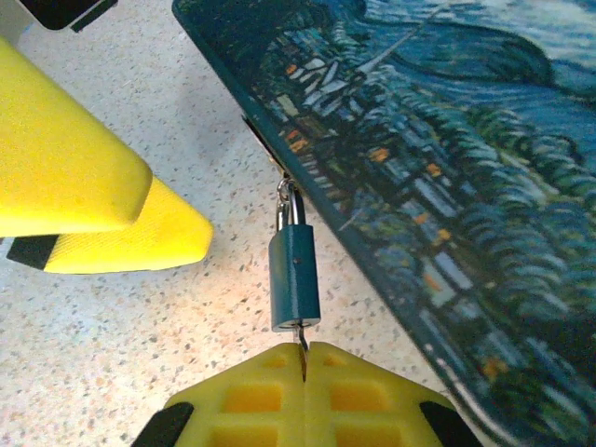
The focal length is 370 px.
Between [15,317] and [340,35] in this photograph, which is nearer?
[340,35]

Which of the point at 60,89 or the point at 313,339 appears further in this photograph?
the point at 313,339

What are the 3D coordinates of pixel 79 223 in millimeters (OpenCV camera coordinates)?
(-43, -1, 70)

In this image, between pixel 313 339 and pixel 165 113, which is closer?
pixel 313 339

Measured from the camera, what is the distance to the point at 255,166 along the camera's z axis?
7.46 inches

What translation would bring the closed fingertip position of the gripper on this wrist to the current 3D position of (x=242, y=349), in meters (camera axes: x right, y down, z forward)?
(-0.024, 0.015, 0.053)

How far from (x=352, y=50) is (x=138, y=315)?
0.15 metres

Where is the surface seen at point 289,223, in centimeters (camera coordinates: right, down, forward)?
(-0.3, -0.1, 9.7)

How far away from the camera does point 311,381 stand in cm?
7.1

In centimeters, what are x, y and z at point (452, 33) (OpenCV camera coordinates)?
(3.2, -4.0, 7.5)

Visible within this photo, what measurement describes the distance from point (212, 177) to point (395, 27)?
0.451 ft

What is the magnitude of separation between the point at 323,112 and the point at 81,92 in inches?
12.79

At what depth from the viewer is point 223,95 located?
22.9 cm

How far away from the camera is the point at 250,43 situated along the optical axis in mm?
101

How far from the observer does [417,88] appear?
0.239 ft

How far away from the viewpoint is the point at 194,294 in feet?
0.55

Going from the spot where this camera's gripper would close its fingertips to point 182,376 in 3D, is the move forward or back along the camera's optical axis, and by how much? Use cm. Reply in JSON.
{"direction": "forward", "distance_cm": 5.9}

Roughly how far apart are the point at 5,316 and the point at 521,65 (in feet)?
0.92

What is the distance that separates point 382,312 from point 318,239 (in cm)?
4.1

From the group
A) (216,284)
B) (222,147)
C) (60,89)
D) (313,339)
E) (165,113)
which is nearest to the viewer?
(60,89)

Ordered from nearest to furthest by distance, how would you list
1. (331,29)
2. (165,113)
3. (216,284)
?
(331,29) → (216,284) → (165,113)

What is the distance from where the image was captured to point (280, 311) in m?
0.09

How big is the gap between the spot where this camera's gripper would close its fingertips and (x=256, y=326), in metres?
0.06

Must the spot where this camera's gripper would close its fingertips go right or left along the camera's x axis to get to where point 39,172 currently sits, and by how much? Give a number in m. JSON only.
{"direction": "left", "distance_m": 0.047}

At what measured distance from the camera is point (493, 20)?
7.2cm

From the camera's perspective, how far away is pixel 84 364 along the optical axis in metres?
0.18

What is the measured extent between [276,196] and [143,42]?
9.28 inches
